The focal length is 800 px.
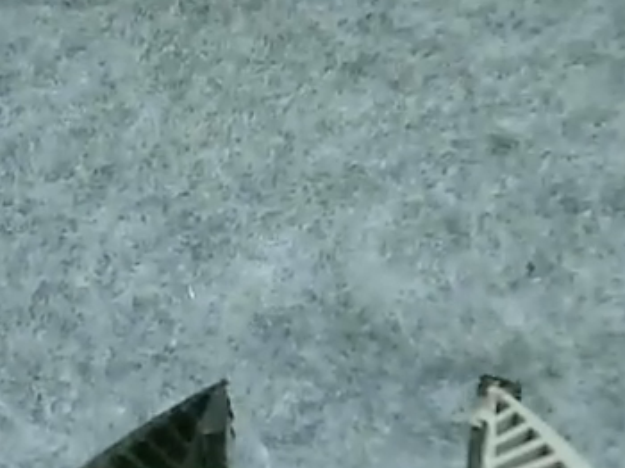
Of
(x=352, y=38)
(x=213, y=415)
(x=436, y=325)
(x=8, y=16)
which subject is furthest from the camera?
(x=8, y=16)

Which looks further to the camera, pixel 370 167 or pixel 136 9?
pixel 136 9

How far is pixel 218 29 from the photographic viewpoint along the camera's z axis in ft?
0.558

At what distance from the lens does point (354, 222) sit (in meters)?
0.151

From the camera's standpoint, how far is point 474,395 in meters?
0.137

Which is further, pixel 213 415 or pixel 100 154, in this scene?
pixel 100 154

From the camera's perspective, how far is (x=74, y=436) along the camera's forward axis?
15.0cm

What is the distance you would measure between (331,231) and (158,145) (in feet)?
0.137

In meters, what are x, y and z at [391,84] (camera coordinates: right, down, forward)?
(0.015, -0.028, 0.158)

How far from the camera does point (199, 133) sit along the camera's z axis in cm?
16.4

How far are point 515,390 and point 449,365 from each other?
0.46 inches

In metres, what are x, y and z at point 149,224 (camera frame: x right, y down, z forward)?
(-0.033, -0.002, 0.160)

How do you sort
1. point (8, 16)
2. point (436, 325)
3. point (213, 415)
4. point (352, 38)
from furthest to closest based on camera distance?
point (8, 16)
point (352, 38)
point (436, 325)
point (213, 415)

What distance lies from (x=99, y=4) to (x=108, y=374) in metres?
0.082

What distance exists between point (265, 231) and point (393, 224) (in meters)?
0.024

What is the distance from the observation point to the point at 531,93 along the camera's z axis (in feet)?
0.497

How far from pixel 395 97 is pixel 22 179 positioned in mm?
80

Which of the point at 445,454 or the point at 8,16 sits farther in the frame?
the point at 8,16

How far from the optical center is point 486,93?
153 millimetres

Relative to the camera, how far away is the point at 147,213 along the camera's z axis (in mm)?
161

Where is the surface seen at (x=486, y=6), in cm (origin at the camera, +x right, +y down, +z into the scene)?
(3.2, -4.2, 15.8)

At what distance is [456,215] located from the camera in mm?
147

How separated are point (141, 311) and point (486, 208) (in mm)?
67
